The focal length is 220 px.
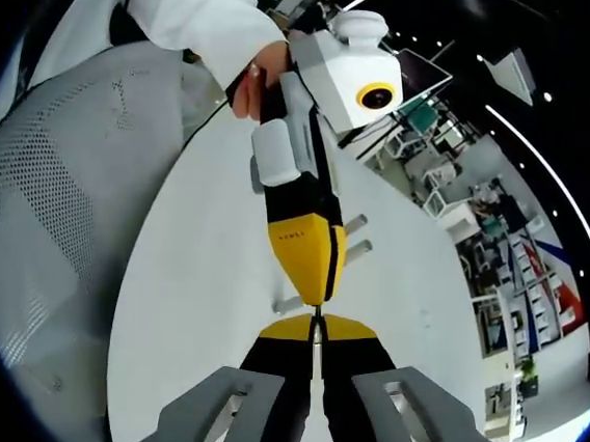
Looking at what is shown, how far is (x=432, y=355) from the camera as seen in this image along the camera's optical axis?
1.225 ft

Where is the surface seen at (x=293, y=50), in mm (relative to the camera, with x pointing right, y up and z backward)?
(-3, 114, -115)

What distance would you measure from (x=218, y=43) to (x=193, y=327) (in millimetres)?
257

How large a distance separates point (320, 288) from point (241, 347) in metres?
0.156

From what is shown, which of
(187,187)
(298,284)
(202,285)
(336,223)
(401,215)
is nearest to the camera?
(298,284)

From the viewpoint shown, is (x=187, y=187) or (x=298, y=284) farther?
(x=187, y=187)

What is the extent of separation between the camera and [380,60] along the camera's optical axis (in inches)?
3.92

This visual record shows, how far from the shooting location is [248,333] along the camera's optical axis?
217 mm

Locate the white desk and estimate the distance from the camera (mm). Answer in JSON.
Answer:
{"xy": [200, 308], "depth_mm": 203}

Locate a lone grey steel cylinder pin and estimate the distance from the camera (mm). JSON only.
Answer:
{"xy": [290, 303], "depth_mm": 247}

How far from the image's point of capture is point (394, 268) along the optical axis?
17.76 inches

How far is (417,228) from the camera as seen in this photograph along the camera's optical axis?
2.177 feet

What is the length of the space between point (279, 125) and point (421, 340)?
50.4 centimetres

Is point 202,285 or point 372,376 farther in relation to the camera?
point 202,285

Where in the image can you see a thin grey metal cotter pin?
(316, 336)

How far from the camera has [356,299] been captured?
13.27 inches

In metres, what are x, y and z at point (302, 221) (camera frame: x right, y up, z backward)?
(0.004, 0.000, -0.108)

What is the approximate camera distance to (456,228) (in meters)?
2.954

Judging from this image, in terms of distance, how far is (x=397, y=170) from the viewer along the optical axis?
3125 mm

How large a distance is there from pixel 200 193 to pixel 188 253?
8.8cm
